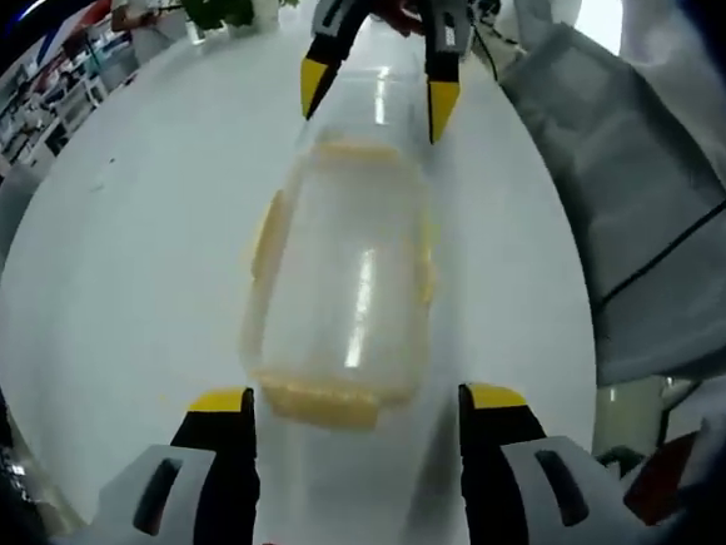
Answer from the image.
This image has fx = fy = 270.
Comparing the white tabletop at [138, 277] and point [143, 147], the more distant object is point [143, 147].
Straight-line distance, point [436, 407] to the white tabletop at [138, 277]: 24.7 cm.
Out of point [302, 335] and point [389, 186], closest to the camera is point [302, 335].
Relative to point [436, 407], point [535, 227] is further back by 5.3 cm.
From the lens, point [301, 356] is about 14.9 cm away.
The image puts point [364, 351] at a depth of 15.1 cm.
